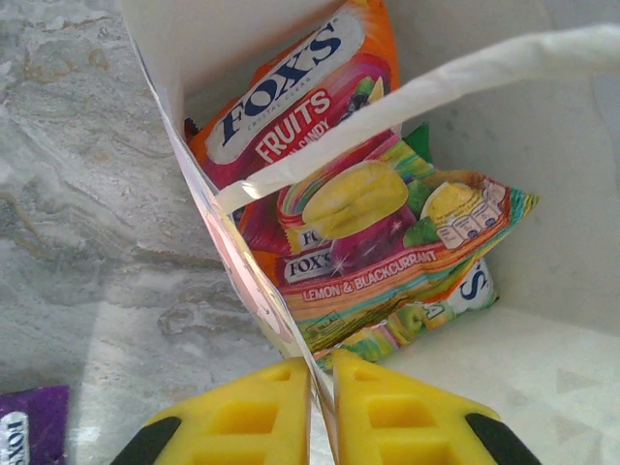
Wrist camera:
As far as I can tell, pixel (213, 304) is 33cm from the camera.
The camera is separated from pixel (576, 321) by 21cm.
From the viewpoint of this photo, pixel (387, 397) is 7cm away.
The estimated depth of pixel (276, 427) from the camera is 6cm.
Pixel (307, 245) sits 18cm from the camera.
